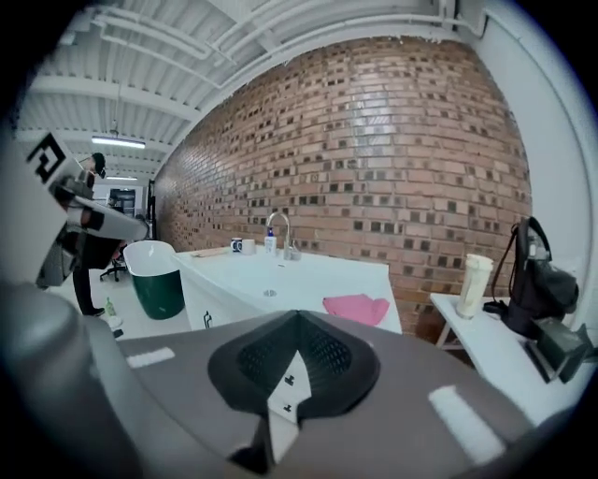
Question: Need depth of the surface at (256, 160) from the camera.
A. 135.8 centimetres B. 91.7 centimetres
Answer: B

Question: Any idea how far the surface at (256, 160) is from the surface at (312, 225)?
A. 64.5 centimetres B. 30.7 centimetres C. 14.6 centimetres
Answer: A

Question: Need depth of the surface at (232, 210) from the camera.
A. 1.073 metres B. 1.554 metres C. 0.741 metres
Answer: A

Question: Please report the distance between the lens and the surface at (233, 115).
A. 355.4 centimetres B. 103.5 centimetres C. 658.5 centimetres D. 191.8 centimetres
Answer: B

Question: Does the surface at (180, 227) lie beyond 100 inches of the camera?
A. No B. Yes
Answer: A

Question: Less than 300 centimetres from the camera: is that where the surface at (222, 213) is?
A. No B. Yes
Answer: B

